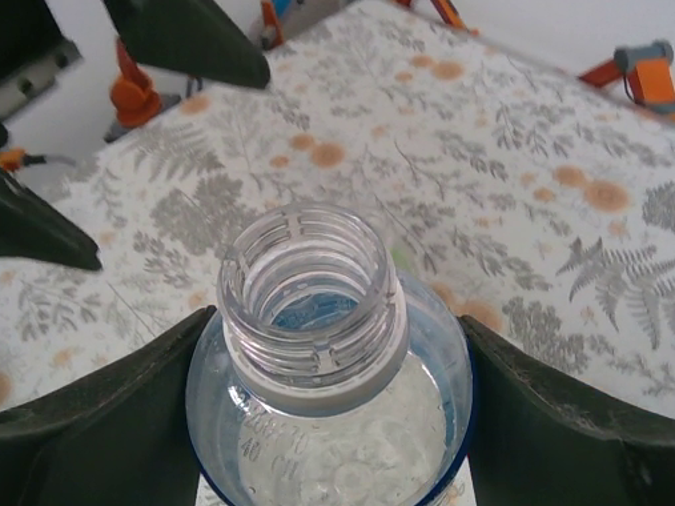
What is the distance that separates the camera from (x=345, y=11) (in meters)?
0.790

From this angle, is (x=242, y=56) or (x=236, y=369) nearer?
(x=236, y=369)

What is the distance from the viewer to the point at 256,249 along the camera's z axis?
0.096 meters

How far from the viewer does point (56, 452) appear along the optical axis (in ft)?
0.204

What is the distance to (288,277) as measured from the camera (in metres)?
0.100

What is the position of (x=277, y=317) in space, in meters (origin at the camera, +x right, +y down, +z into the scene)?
(-0.012, 0.013, 0.103)

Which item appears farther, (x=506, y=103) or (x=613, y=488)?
(x=506, y=103)

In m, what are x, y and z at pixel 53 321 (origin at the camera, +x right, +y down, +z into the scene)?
(-0.276, 0.067, 0.510)

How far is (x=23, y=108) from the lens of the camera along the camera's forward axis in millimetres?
212

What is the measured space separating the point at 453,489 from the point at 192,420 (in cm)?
31.2

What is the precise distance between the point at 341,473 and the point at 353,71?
65.8 centimetres

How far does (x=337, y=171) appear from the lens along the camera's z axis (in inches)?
22.92

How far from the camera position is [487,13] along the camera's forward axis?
70.8 cm

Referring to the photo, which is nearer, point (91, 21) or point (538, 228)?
point (538, 228)

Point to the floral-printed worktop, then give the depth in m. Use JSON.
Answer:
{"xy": [553, 205], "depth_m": 0.510}

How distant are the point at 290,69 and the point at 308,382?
68.2 centimetres

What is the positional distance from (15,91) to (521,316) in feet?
1.275

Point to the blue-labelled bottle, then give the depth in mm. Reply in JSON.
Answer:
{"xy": [326, 405], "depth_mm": 94}

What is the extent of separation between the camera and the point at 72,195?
0.619 meters

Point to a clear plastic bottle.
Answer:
(313, 472)
